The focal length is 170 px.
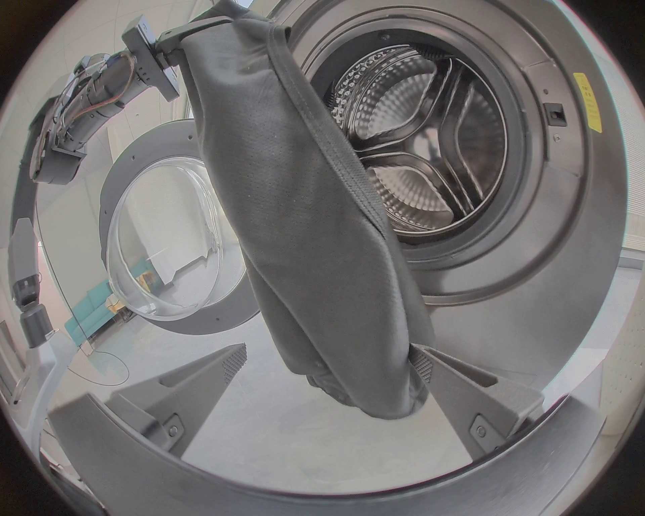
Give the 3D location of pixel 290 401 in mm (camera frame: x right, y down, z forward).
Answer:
(-93, 392, 390)

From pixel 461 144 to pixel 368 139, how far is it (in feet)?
0.848

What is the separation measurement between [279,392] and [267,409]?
0.060m

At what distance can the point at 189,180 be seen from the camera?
250 millimetres

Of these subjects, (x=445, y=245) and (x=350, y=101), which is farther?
(x=350, y=101)

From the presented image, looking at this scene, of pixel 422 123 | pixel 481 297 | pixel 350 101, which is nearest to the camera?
pixel 481 297

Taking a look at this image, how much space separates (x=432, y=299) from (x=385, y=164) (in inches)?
16.04

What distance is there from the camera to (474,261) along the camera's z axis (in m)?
0.173

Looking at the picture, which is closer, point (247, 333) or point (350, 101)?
point (350, 101)

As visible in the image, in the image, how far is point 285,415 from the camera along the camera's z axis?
1.158ft

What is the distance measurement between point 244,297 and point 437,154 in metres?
0.567

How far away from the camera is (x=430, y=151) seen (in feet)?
1.163

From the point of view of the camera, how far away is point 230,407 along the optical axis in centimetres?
39.6

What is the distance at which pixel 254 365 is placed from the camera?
0.536 m

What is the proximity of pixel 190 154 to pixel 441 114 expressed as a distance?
21.46 inches

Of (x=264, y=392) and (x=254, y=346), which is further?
(x=254, y=346)

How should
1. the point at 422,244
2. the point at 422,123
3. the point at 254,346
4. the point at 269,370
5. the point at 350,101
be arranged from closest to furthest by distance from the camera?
the point at 422,244 < the point at 422,123 < the point at 350,101 < the point at 269,370 < the point at 254,346

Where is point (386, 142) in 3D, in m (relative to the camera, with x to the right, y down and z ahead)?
(0.172, -0.321, 0.416)

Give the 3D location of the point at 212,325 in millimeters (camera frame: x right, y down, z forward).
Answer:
(-251, 150, 334)

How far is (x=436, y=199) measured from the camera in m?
0.423

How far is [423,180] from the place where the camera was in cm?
41.8

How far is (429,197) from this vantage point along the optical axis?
435 mm

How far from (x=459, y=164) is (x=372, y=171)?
26.1 centimetres
